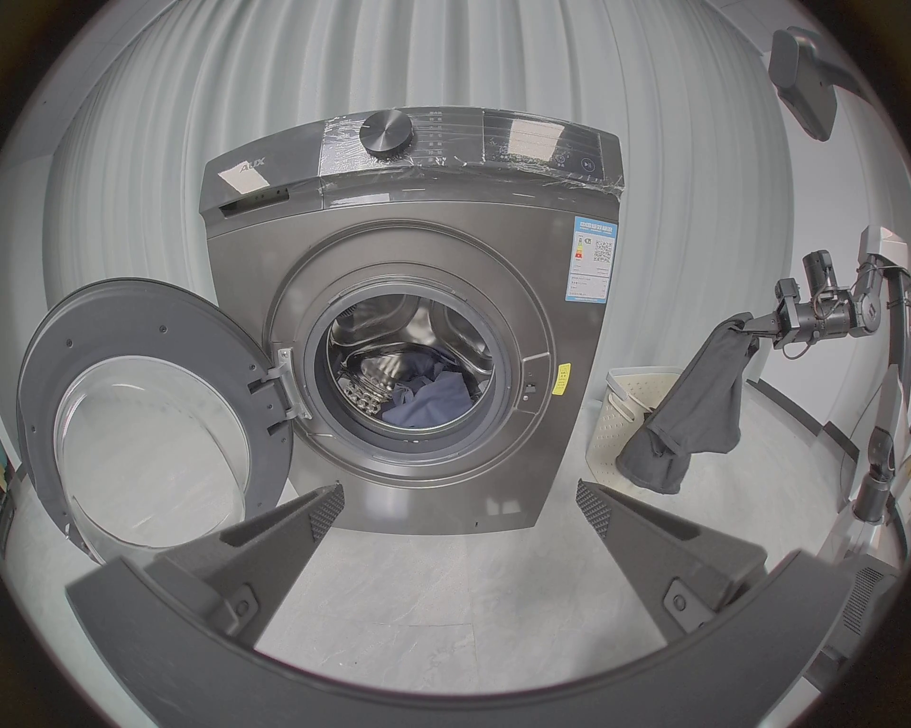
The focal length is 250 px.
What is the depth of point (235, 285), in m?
0.276
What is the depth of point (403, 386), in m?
0.565
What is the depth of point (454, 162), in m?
0.222
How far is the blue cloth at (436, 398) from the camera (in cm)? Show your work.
Actual size ≈ 21.2 cm
Opposite edges: (382, 414), (467, 390)
Size in the image = √((467 − 382)² + (414 − 390)²) = 88 px
Distance = focal length × actual size / size in the image = 250 × 21.2 / 88 = 60.2 cm
